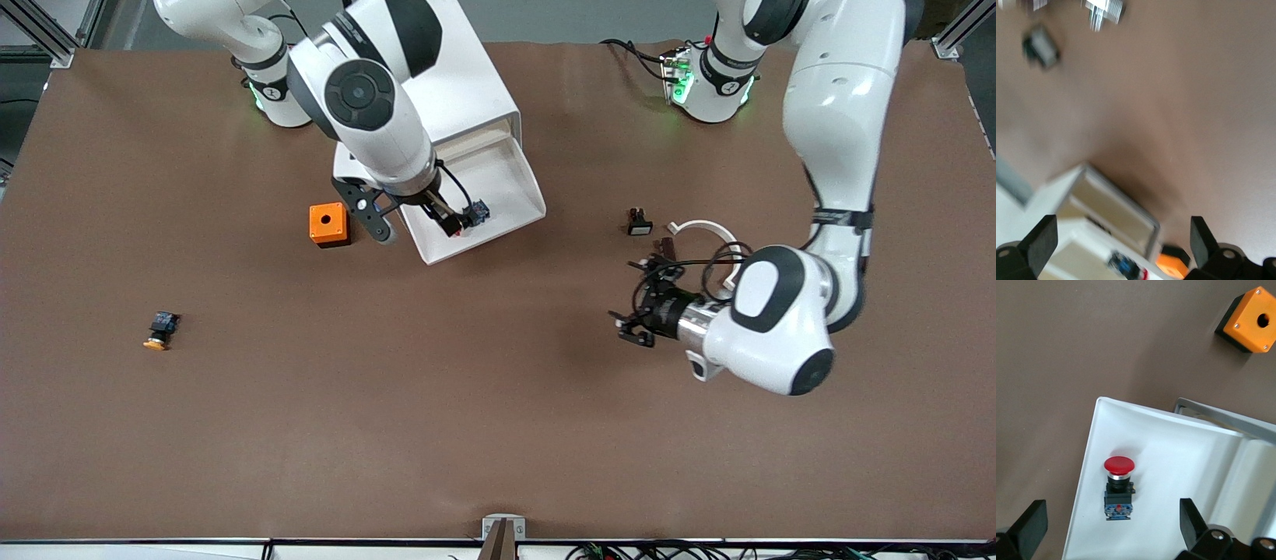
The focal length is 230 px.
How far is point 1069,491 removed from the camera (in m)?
0.466

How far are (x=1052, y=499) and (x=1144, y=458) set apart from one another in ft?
0.902

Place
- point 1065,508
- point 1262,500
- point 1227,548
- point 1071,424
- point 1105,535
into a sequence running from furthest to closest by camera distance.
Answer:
point 1065,508, point 1071,424, point 1105,535, point 1262,500, point 1227,548

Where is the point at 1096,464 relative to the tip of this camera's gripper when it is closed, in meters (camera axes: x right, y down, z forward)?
(-0.034, -0.003, 0.126)

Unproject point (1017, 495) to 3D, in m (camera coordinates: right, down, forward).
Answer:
(-0.244, 0.156, 0.453)

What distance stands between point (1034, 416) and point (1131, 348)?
8.68 inches

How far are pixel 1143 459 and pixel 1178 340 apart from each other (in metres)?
0.242

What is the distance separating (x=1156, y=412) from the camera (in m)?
0.240

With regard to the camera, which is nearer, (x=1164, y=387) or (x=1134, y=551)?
(x=1134, y=551)

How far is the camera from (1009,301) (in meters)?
0.363

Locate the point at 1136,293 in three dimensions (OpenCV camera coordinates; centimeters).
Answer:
(0.0, -21.8, 38.8)

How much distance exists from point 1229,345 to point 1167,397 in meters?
0.152

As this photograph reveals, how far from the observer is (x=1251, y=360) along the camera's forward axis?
447 mm

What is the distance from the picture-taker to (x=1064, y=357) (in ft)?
1.307

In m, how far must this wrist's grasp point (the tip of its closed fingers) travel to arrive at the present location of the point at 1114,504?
0.129

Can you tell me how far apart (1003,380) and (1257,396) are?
493mm

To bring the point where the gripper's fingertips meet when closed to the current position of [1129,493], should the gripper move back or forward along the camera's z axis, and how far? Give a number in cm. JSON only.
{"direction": "forward", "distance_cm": 11.8}

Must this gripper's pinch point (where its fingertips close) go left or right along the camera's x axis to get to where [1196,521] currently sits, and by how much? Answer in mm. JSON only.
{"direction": "right", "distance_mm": 49}

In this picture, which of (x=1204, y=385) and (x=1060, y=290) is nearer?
(x=1060, y=290)

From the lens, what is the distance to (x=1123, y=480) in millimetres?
276

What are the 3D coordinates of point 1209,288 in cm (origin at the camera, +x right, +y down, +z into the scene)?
(13.1, -23.3, 40.3)

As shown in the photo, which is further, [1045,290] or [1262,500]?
[1045,290]

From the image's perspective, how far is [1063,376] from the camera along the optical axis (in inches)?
16.01

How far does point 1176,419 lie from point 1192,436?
0.077 meters

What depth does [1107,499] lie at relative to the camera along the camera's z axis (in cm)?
28.0

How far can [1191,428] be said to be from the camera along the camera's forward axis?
0.299 m

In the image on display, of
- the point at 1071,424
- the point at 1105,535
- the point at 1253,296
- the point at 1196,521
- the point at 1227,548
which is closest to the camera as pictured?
the point at 1227,548
